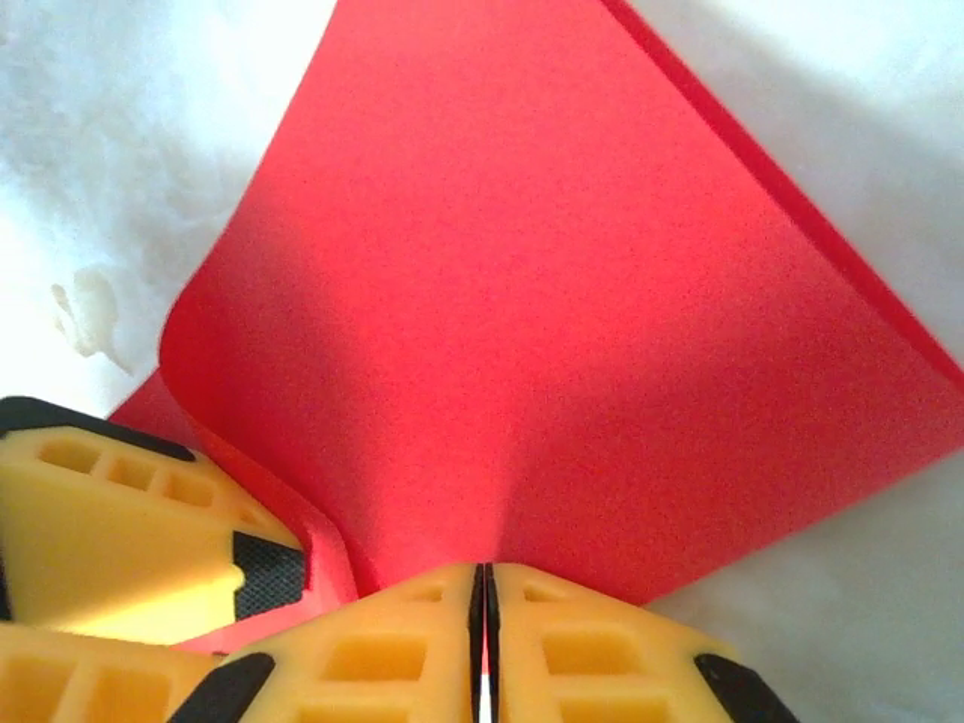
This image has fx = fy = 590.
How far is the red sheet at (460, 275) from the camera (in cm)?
8.7
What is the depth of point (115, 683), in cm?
7.9
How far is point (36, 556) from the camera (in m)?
0.112
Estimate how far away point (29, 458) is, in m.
0.110
